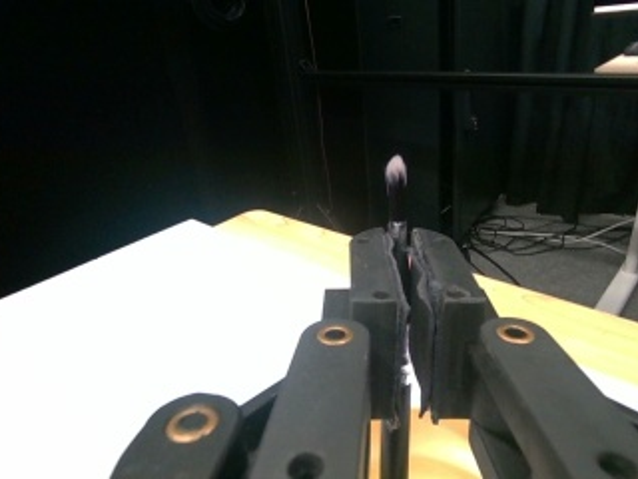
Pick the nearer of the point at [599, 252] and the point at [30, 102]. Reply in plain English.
I'd say the point at [30, 102].
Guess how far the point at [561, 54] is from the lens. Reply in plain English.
It's roughly 1.61 m from the lens.
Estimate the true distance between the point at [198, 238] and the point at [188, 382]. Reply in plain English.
Close to 0.24 m.
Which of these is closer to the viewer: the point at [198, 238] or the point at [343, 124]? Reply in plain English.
The point at [198, 238] is the nearer one.
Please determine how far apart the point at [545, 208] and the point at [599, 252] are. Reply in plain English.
Close to 0.38 m.
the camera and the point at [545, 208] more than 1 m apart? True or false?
true
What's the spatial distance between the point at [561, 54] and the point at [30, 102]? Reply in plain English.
About 1.74 m, straight-line.
